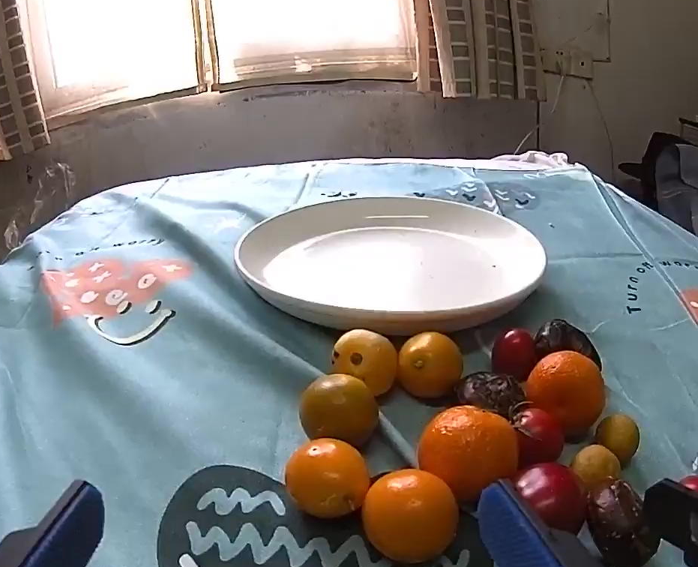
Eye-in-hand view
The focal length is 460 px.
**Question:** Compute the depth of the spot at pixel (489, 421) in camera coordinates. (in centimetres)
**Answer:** 18.8 centimeters

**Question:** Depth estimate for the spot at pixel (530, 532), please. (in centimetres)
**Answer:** 8.2 centimeters

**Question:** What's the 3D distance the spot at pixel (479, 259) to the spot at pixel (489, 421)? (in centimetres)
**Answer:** 24.3 centimeters

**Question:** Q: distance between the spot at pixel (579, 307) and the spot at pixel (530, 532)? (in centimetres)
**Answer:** 29.0 centimeters

